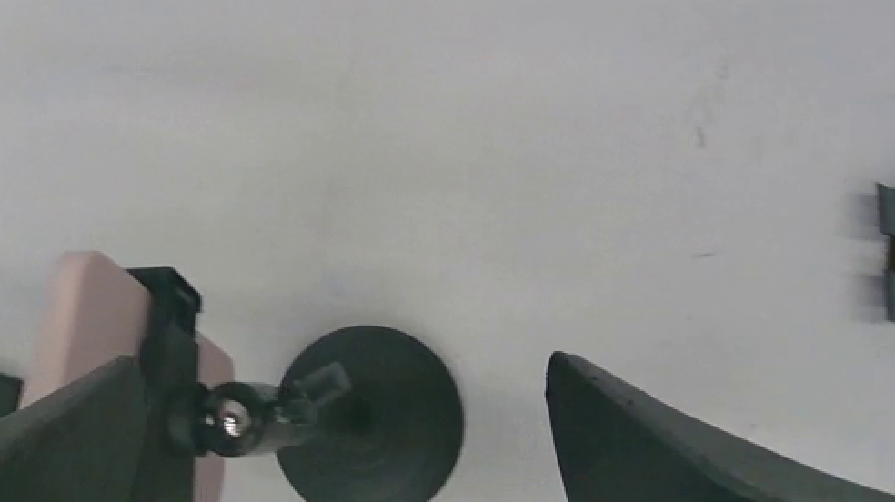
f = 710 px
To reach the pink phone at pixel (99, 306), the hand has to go left.
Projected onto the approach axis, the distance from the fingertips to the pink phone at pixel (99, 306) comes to 5.7 centimeters.
